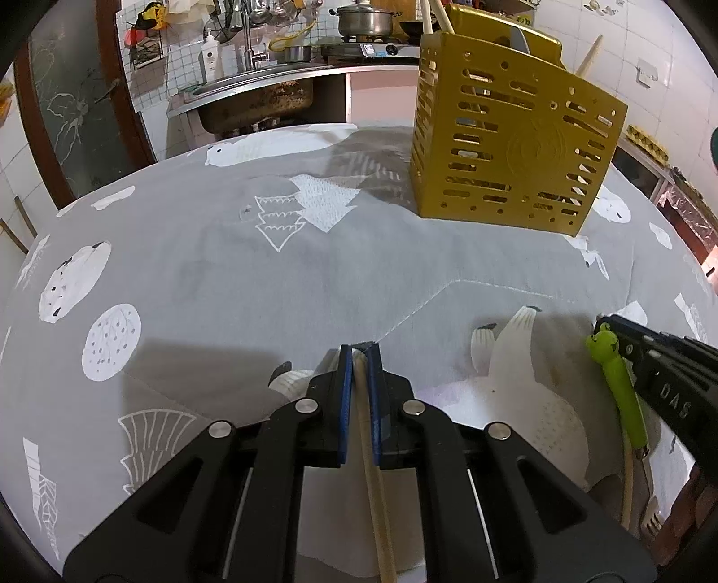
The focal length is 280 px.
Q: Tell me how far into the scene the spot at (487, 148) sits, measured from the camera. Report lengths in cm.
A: 14.6
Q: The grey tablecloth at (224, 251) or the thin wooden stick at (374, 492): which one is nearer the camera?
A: thin wooden stick
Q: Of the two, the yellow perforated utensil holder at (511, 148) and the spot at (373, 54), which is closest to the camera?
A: yellow perforated utensil holder at (511, 148)
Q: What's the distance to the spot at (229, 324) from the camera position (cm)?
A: 13.5
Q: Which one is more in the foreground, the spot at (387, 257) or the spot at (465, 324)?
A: spot at (465, 324)
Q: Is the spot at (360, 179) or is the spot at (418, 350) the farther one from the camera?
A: spot at (360, 179)
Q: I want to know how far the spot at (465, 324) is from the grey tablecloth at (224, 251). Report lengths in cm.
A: 15.3
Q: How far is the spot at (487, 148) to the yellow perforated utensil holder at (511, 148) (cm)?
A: 1.7
